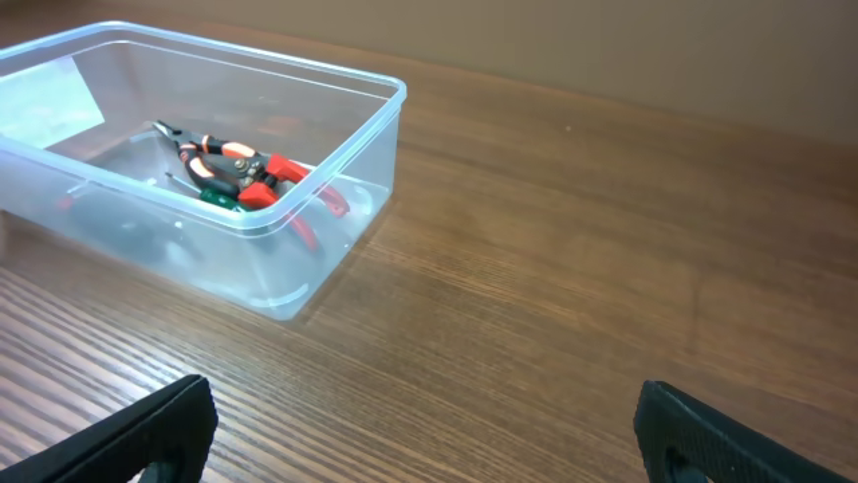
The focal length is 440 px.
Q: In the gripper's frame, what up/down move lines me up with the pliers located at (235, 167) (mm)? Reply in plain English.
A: The gripper should go 28 millimetres down.
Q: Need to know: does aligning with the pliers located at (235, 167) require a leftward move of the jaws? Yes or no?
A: Yes.
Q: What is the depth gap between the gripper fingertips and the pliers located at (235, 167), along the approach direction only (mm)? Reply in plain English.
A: I'd say 297 millimetres.
